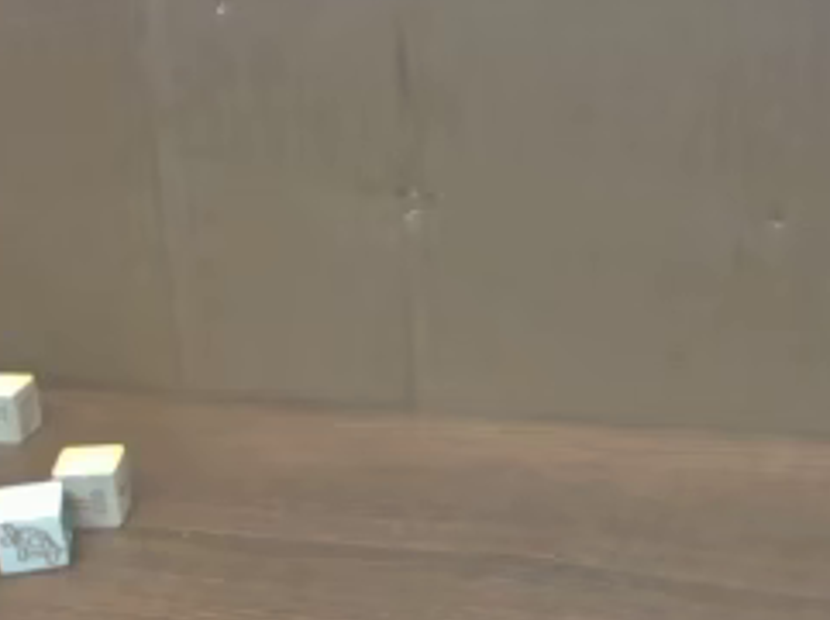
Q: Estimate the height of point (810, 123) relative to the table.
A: Its height is 6.6 inches.
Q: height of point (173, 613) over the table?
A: It's 0.0 inches up.
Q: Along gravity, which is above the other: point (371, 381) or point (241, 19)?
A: Point (241, 19) is higher.
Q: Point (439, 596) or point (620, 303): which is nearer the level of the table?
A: It's point (439, 596).
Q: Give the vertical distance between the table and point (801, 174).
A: Its height is 5.6 inches.
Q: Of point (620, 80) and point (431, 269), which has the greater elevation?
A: It's point (620, 80).
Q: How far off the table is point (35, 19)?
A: Its height is 8.5 inches.
